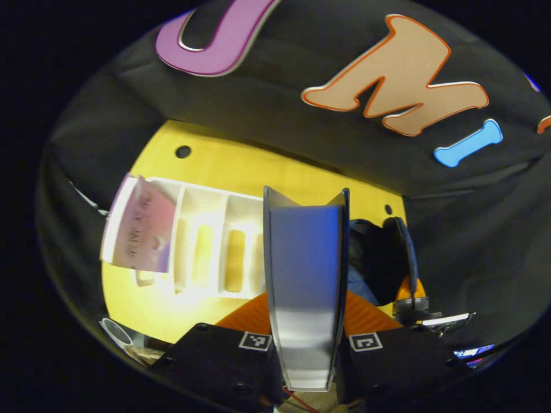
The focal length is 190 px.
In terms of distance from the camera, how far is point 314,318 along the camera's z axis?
0.074 metres

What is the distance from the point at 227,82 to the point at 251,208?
30.3 cm

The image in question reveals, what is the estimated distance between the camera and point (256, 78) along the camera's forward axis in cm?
26.1

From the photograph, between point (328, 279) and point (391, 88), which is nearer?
point (328, 279)

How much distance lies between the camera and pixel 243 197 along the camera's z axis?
1.083 feet

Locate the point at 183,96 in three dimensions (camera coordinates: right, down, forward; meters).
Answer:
(-0.239, -0.293, 0.324)

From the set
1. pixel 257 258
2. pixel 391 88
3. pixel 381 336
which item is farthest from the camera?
pixel 257 258

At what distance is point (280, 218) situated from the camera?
0.083 metres

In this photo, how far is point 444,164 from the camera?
365 millimetres

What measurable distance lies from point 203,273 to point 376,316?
16.94 inches

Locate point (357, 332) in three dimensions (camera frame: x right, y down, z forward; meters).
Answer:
(0.037, 0.073, 0.065)

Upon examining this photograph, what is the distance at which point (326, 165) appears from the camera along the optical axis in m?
0.679

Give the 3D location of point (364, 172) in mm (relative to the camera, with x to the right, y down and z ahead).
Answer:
(314, -141, 594)

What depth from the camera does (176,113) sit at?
40.5cm

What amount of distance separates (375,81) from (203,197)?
1.294 feet

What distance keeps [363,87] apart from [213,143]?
0.491 meters

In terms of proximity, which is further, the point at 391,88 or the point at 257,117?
the point at 257,117

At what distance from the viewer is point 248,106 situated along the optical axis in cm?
35.7

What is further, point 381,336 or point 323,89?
point 323,89

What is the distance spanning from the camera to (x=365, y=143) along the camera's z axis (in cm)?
42.8

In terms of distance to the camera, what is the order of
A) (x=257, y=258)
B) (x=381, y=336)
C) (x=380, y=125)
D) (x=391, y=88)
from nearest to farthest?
(x=381, y=336) < (x=391, y=88) < (x=380, y=125) < (x=257, y=258)

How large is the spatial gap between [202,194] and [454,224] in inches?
41.94

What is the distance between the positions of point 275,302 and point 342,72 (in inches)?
13.50
